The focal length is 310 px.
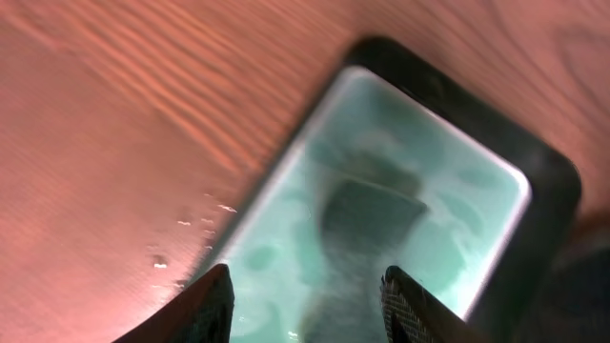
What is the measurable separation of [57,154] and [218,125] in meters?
0.11

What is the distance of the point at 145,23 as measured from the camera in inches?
9.14

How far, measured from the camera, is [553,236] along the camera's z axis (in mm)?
203

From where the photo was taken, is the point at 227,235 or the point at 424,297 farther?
the point at 227,235

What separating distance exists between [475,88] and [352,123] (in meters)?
0.11

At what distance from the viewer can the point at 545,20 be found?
0.860 ft

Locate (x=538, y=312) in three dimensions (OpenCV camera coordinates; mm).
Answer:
(175, 106, 232)

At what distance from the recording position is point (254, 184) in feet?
0.74

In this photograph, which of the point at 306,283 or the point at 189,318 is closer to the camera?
the point at 189,318

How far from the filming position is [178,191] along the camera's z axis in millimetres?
222

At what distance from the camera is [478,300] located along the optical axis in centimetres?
22.3

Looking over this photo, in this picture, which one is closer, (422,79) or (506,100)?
(422,79)

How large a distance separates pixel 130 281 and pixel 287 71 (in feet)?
0.62

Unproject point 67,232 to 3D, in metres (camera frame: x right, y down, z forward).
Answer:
(-0.167, 0.042, 0.212)

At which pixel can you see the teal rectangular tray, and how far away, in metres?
(457, 191), 0.235 metres

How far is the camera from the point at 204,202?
222 mm

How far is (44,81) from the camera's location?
0.22 m

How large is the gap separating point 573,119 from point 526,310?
0.548ft
